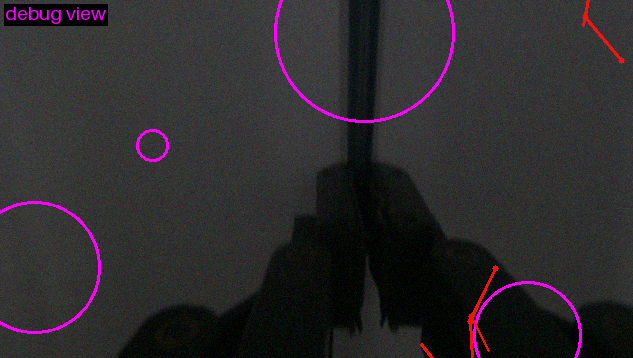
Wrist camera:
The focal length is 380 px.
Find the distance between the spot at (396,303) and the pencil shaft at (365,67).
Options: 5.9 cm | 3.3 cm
5.9 cm
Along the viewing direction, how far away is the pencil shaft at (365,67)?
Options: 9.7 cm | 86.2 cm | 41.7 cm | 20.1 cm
9.7 cm
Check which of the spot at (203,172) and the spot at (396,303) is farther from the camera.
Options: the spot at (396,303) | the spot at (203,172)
the spot at (203,172)
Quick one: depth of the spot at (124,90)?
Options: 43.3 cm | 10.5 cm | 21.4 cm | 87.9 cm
10.5 cm
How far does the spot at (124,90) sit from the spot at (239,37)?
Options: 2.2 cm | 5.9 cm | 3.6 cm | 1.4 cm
3.6 cm
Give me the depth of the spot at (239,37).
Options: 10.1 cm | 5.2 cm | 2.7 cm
10.1 cm
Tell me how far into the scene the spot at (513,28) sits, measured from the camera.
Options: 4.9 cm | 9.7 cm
9.7 cm
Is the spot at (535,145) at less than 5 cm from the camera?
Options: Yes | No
No
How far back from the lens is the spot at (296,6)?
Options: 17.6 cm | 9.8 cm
9.8 cm
